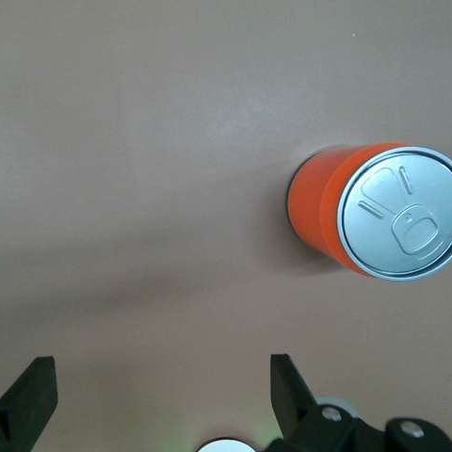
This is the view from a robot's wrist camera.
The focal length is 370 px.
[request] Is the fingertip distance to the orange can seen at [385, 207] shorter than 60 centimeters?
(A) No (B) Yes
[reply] B
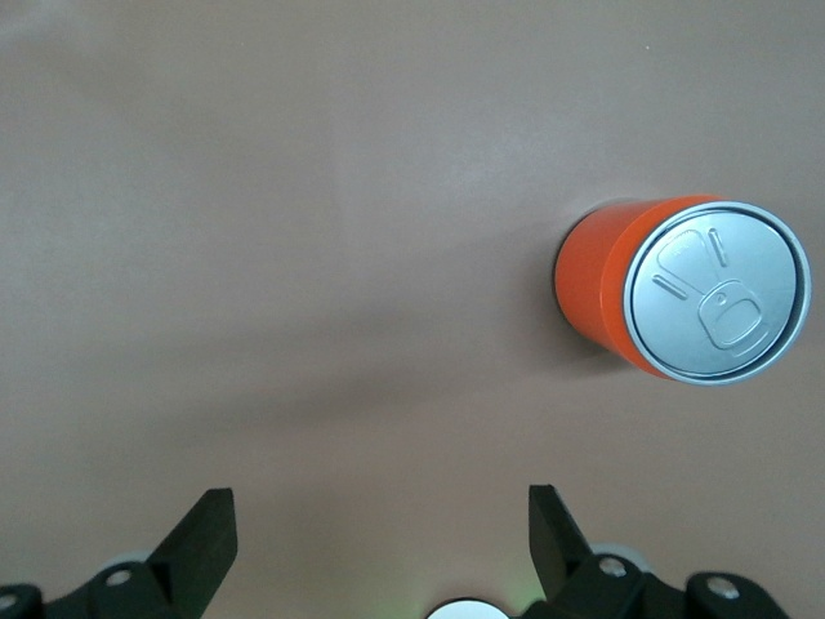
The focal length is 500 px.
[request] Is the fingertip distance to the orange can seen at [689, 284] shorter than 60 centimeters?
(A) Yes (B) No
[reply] A
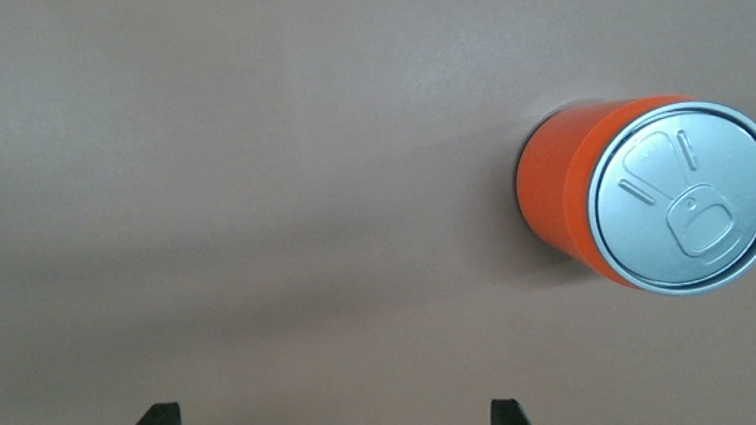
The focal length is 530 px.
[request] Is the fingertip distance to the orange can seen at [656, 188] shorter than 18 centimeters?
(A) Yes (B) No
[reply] B
